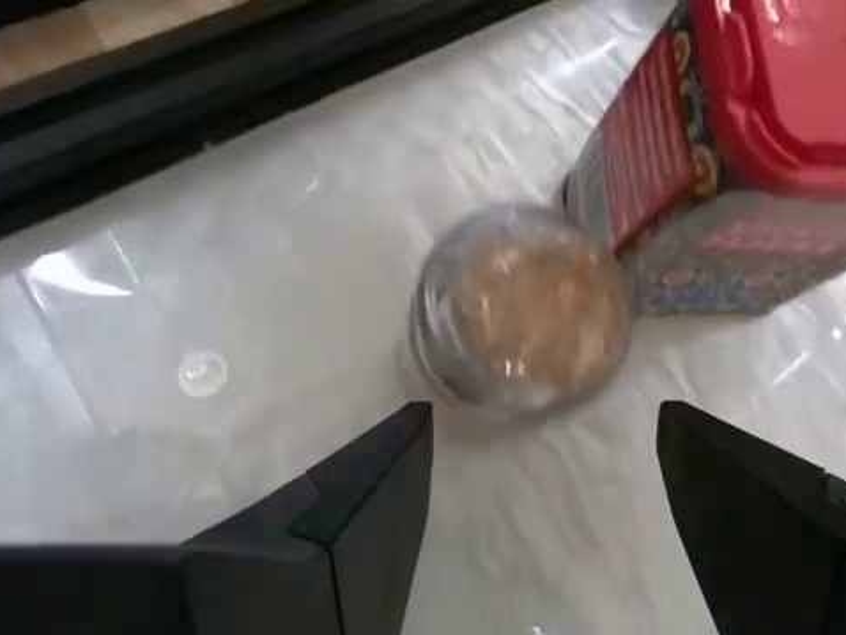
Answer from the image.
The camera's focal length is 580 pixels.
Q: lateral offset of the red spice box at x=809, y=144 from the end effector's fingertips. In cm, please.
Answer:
Best guess: 3.6 cm right.
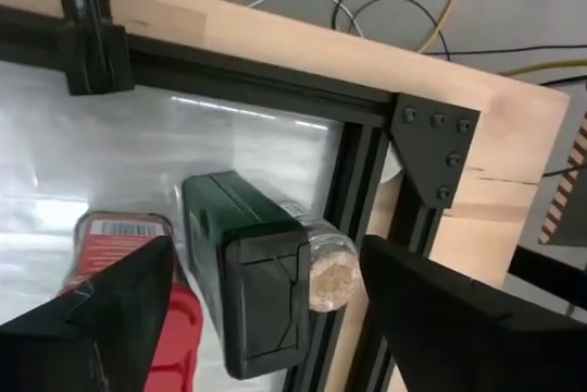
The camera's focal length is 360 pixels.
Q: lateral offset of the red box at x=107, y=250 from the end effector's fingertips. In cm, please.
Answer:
Best guess: 6.3 cm left.
